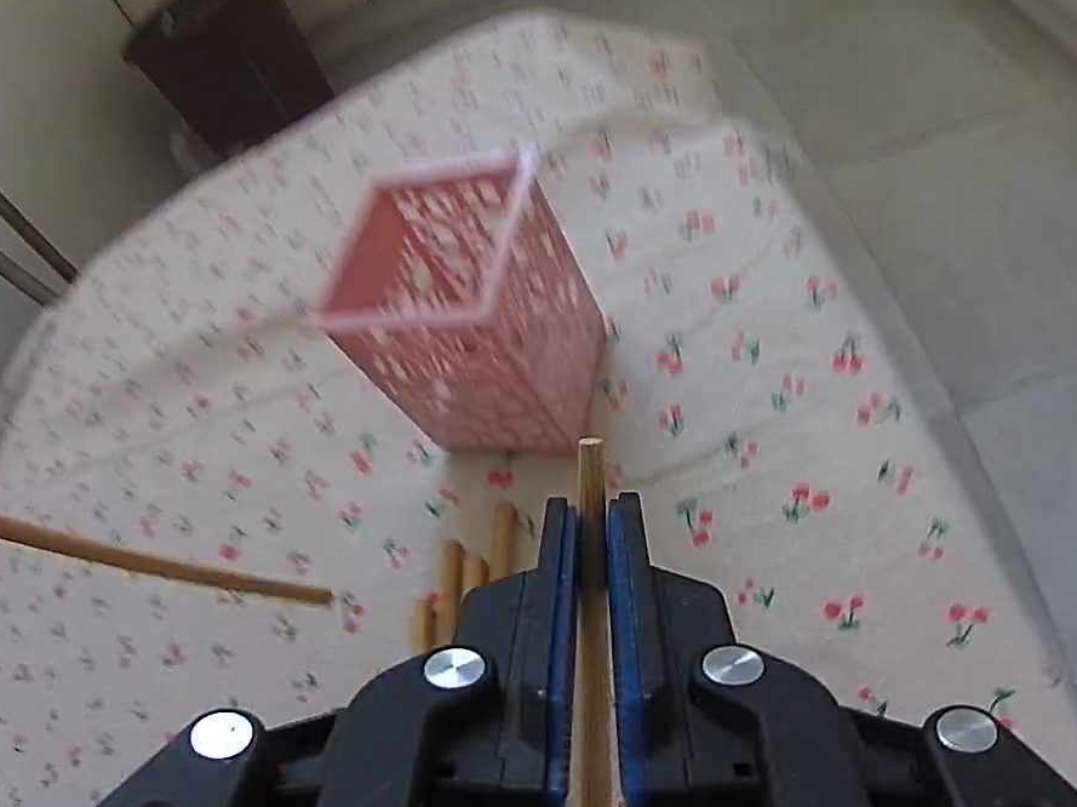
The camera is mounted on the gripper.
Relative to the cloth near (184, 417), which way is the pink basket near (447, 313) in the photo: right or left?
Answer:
Right.
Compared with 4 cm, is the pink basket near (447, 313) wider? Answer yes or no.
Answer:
Yes.
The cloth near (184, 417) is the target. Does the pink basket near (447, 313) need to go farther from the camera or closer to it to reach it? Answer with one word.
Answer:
Farther.
